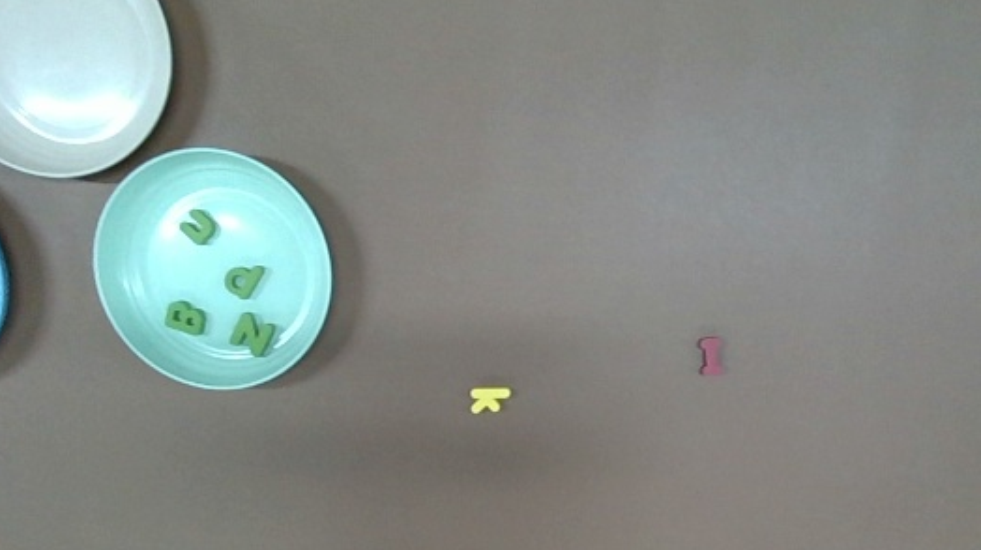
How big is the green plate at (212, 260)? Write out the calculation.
Actual size ~ 19.6 cm
Edge pixels: (212, 150), (212, 388)
Apparent size = 388 - 150 = 238 px
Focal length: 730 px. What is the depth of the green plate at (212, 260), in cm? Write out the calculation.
Depth = focal length * actual size / apparent size = 730 * 19.6 / 238 = 60.1 cm
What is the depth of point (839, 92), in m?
0.584
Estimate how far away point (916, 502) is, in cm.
64.4
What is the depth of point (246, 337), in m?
0.618
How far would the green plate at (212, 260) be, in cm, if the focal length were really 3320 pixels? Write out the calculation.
Depth = focal length * actual size / apparent size = 3320 * 19.6 / 238 = 273.4 cm
